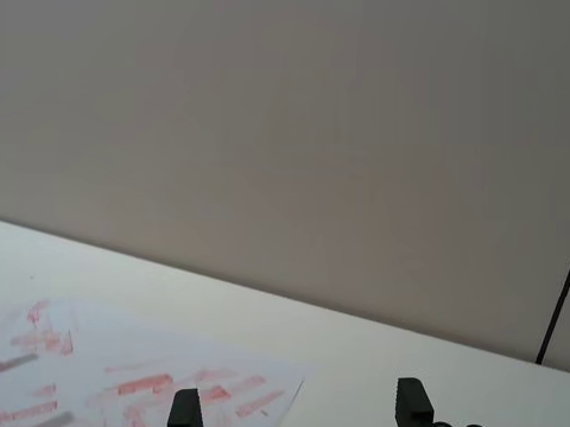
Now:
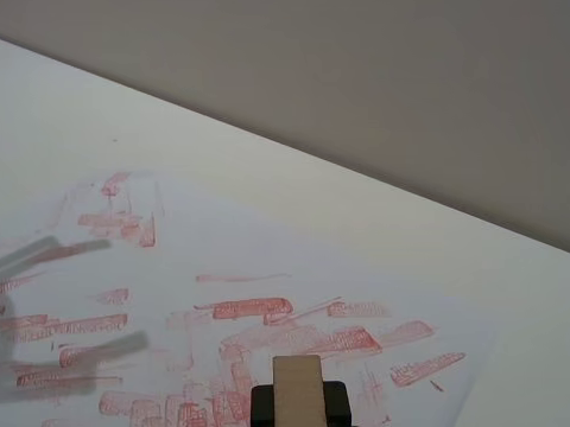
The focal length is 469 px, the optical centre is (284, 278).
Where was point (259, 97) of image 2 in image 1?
[142, 234]
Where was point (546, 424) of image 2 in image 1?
[331, 423]
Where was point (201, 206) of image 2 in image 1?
[104, 320]
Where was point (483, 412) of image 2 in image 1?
[294, 423]
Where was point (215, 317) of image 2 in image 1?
[120, 393]
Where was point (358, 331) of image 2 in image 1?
[215, 388]
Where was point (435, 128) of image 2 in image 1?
[260, 247]
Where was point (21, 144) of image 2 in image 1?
out of view
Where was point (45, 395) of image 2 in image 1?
out of view
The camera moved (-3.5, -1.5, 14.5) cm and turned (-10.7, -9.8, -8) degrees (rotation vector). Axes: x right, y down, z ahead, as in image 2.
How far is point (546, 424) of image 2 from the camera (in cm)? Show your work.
Same point in image 1: (331, 423)
Lens distortion: small
Without the rotation = (331, 423) rotated by (10.7, 9.8, 8) degrees = (396, 345)
Shift in x = 396 − 546 = -150 px
Pixels from centre = 396 − 284 = 112 px
Depth = (focal length × move right − pixels from centre × move ahead) / shift = (469 × (-3.5) − 112 × 14.5) / (-150) = (-1641.5 − 1624) / (-150) = -3265.5 / (-150) = 21.8 cm
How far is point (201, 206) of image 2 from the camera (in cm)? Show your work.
Same point in image 1: (104, 320)
Lens distortion: small
Without the rotation = (104, 320) rotated by (10.7, 9.8, 8) degrees = (193, 213)
Shift in x = 193 − 201 = -8 px, too small to triangulate
Estimated depth ≈ 32.2 cm
